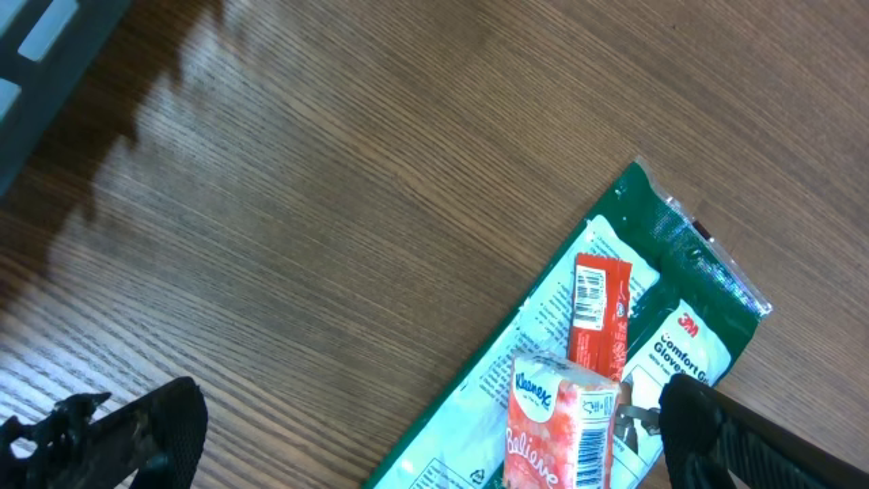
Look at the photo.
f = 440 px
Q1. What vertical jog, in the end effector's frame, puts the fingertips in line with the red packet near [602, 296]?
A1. For the arm to point straight at the red packet near [602, 296], its up/down shift in the gripper frame is 5.5 cm down.

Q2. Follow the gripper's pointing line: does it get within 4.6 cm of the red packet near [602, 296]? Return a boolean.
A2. False

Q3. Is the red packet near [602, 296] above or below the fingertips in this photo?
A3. The red packet near [602, 296] appears above the fingertips in the photo.

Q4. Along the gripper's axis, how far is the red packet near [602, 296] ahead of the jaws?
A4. Moving straight along its axis, the tool tip reaches the level of the red packet near [602, 296] after 12.7 cm.

